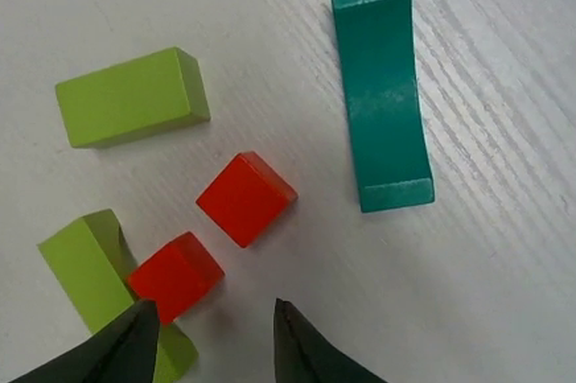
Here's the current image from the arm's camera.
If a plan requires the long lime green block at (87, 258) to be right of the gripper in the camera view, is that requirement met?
no

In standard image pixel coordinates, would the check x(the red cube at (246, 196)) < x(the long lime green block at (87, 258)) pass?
no

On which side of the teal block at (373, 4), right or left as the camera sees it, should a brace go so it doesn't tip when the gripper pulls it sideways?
left

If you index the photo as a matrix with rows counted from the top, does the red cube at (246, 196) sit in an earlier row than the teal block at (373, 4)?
no

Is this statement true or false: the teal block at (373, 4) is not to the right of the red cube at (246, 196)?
false

